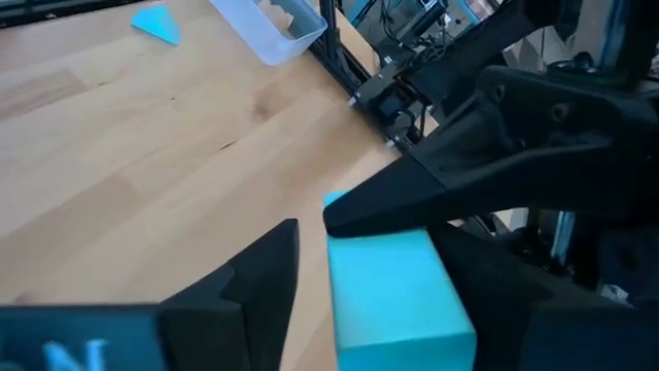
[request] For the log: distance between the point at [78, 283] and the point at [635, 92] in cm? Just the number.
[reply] 38.6
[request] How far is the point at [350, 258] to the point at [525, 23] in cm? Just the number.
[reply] 48.5
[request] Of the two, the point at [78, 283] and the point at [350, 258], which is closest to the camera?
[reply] point at [350, 258]
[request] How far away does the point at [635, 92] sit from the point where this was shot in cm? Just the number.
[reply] 9.2
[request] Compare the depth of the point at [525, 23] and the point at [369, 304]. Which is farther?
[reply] point at [525, 23]
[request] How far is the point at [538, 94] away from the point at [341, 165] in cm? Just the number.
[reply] 45.0
